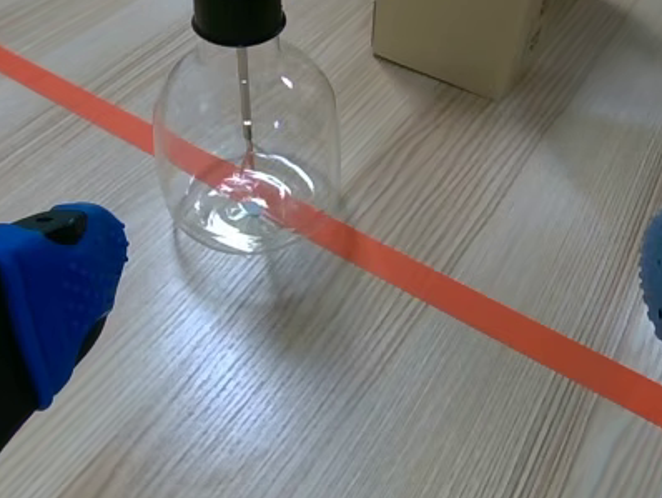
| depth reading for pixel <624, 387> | 30.1cm |
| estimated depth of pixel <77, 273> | 9.7cm |
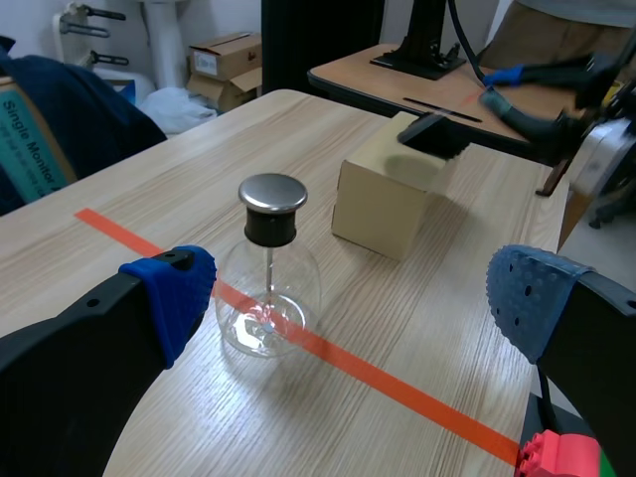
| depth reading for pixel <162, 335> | 9.5cm |
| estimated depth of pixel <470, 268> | 46.4cm |
